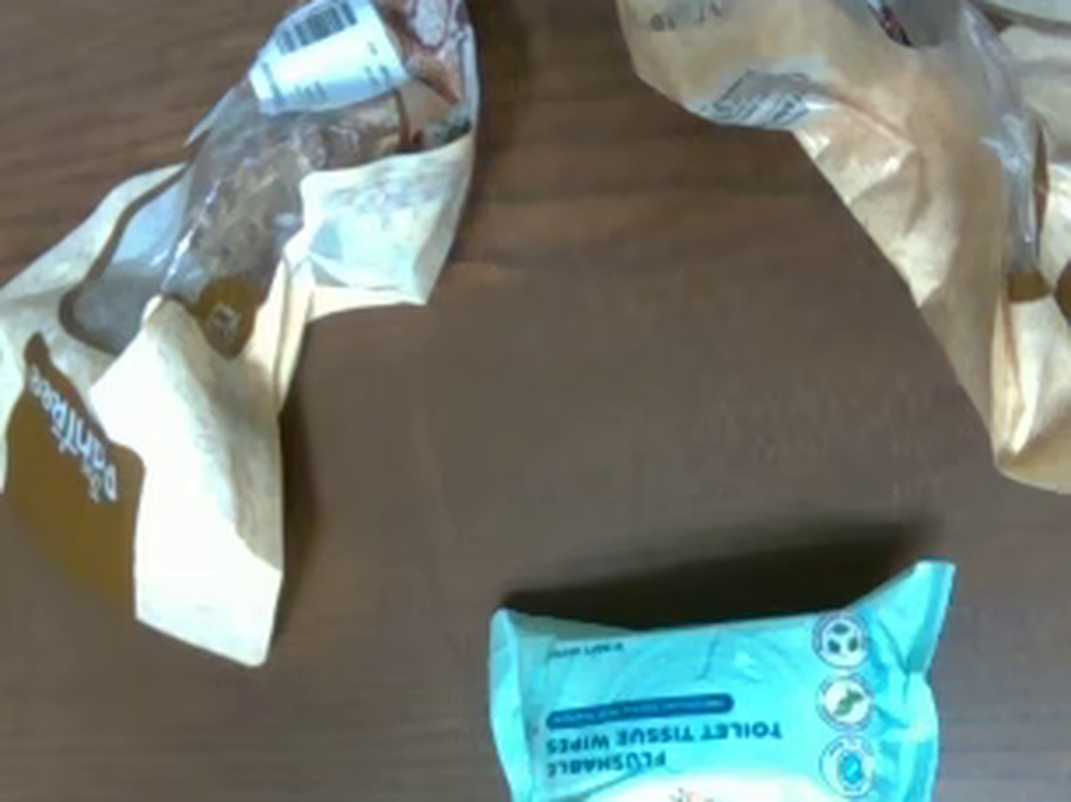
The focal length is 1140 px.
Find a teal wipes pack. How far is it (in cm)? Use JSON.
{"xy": [757, 716], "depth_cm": 27.5}
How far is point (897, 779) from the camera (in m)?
0.272
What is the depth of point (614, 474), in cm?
33.0
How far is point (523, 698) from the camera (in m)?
0.308
